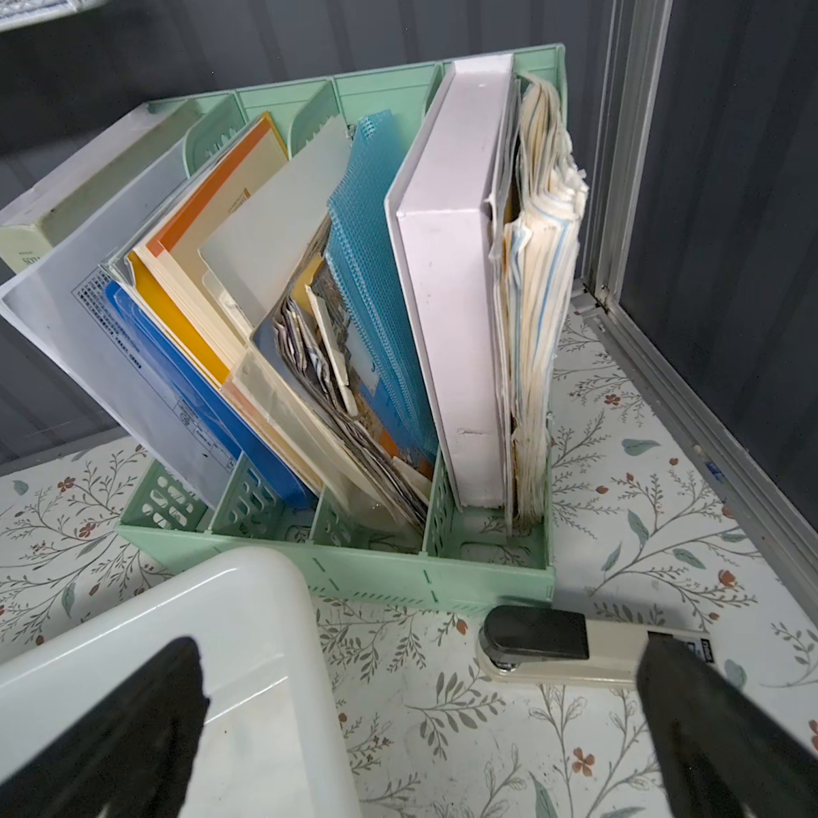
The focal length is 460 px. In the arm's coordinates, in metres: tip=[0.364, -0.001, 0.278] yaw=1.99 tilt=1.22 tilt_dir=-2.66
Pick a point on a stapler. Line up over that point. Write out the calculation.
Stapler: at (538, 645)
Going straight down, the gripper lands at: (499, 798)
Offset right in the picture ≈ 0.033 m
Offset up in the picture ≈ 0.067 m
Picture right, in the arm's axes = (cos(yaw), sin(yaw)) = (cos(1.99), sin(1.99)) = (-0.407, 0.913)
Picture up, in the arm's axes = (-sin(yaw), cos(yaw)) = (-0.913, -0.407)
Move = offset right · picture right + offset up · picture up = 0.033 · (-0.407, 0.913) + 0.067 · (-0.913, -0.407) = (-0.075, 0.003) m
Goal = tip + move = (0.364, -0.001) + (-0.075, 0.003) = (0.289, 0.002) m
Length of the move = √((-0.075)² + 0.003²) = 0.075 m
Lined up before the move (within 0.02 m)? 0.075 ≥ 0.02, so no
